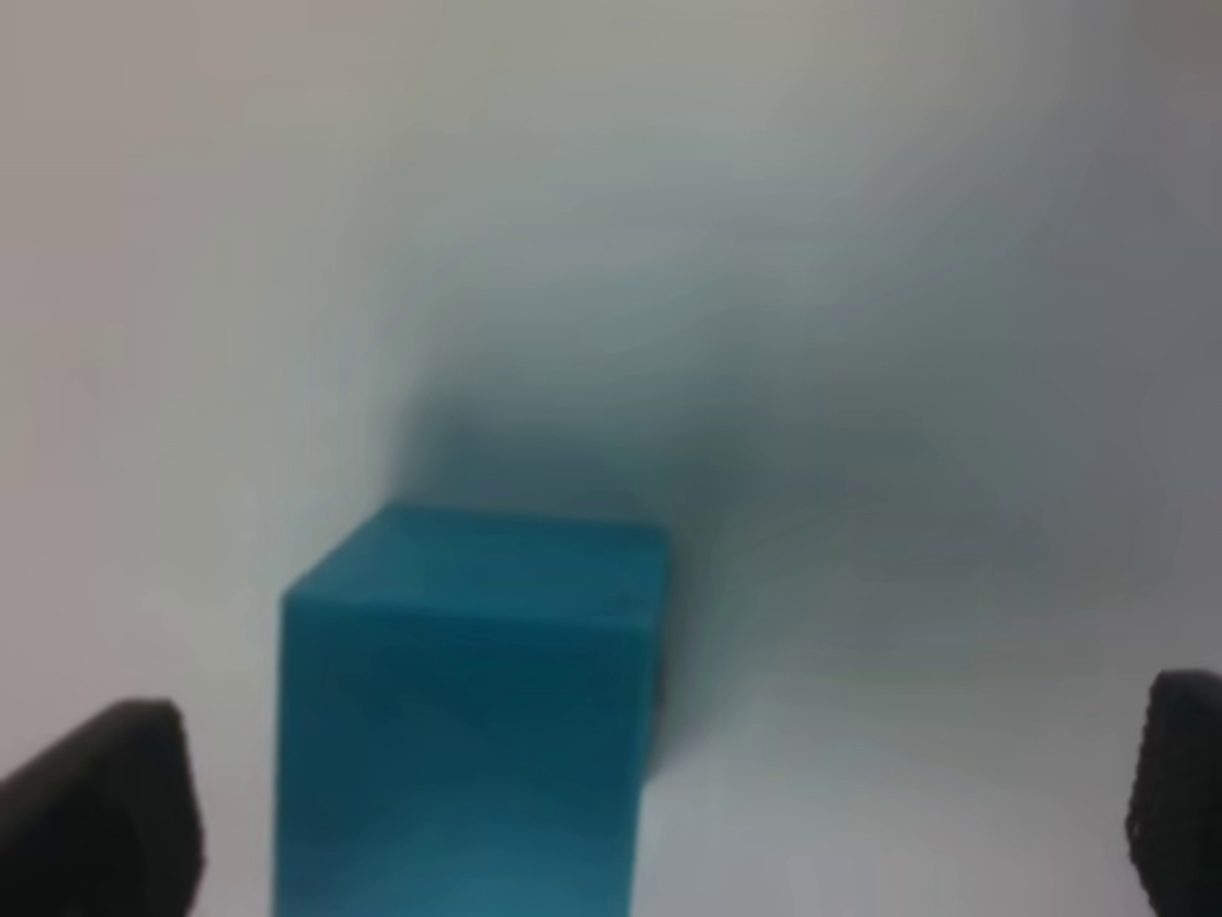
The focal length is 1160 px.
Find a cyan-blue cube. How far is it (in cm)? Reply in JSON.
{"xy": [468, 709], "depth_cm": 11.9}
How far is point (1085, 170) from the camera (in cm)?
15.2
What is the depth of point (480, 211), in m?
0.16
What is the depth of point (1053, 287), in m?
0.15
